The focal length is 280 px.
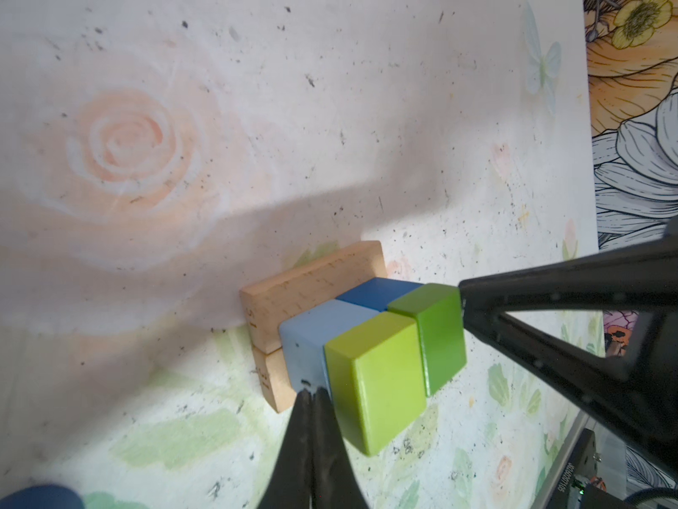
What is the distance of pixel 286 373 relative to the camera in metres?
0.12

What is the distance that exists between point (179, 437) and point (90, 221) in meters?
0.08

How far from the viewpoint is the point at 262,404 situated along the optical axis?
130 mm

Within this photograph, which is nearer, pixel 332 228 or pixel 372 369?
pixel 372 369

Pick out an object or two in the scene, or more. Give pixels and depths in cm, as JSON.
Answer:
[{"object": "dark green cube", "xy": [440, 335], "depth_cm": 10.9}, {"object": "light blue cube", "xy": [313, 335], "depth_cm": 10.1}, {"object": "light green cube", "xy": [379, 374], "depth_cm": 8.9}, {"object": "dark blue cube", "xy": [379, 293], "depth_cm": 12.9}]

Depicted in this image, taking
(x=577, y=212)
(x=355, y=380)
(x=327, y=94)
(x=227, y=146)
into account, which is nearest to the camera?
(x=355, y=380)

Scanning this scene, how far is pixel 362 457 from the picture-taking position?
0.560ft

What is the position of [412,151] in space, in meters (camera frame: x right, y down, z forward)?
(0.047, -0.063, 0.190)

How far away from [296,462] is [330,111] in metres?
0.14

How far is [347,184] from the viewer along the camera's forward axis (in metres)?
0.16

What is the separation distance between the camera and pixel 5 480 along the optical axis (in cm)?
7.8

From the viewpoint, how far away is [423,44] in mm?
194

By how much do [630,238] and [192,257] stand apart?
68.2 centimetres

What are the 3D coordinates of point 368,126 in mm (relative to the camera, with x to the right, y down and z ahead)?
(16, -69, 165)

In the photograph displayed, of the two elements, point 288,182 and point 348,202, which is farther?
point 348,202

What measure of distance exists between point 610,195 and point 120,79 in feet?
2.24

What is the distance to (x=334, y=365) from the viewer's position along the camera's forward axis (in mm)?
91

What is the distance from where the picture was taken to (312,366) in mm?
101
